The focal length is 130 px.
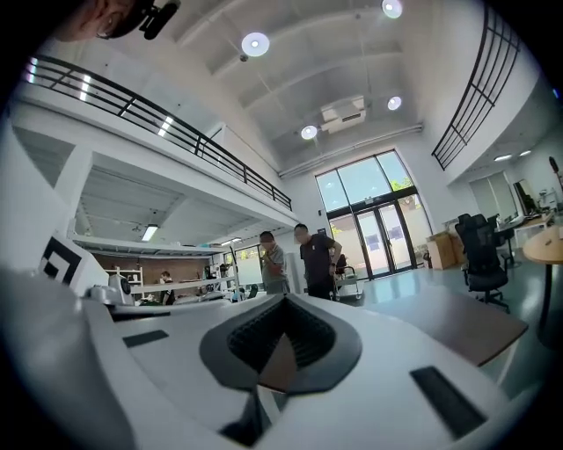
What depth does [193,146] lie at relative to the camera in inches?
73.01

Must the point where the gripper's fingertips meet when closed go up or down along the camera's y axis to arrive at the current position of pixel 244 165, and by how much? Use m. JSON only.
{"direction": "up", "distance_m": 1.596}

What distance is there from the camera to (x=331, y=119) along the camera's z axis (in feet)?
11.478

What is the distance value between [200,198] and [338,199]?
453.9 cm

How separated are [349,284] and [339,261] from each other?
110.6cm

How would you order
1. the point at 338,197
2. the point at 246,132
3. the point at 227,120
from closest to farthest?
the point at 227,120 < the point at 246,132 < the point at 338,197

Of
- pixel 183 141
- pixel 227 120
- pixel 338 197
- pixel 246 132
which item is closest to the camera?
pixel 183 141

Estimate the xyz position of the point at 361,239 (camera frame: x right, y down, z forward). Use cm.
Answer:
(270.4, 40.2, 425.7)

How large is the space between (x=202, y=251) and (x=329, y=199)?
4.640 meters

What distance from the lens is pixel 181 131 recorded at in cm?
177.3

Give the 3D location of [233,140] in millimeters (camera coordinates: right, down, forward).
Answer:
(-1438, -2487, 3227)

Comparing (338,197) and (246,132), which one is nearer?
(246,132)

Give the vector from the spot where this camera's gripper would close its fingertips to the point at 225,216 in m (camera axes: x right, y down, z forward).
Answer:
(-1.527, -0.349, 3.188)

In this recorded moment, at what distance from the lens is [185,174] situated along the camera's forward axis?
154.3 cm

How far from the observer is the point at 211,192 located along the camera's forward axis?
74.45 inches

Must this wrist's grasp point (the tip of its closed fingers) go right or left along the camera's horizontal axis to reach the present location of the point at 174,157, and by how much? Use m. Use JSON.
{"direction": "left", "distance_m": 1.470}

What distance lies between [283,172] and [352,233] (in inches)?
140.20

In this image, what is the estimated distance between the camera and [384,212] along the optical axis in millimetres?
4059

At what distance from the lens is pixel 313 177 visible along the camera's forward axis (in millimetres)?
5199

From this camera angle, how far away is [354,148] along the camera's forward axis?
14.181 feet

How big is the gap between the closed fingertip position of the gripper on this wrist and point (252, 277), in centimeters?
639.6

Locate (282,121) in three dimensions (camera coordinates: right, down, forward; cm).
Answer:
(-5.9, -379.6, 400.4)

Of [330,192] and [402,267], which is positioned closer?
[402,267]

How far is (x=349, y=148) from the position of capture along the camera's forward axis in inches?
169.79

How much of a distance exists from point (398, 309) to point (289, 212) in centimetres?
374.8

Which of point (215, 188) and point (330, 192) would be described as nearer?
point (215, 188)

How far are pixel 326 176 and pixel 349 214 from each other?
1.868 metres
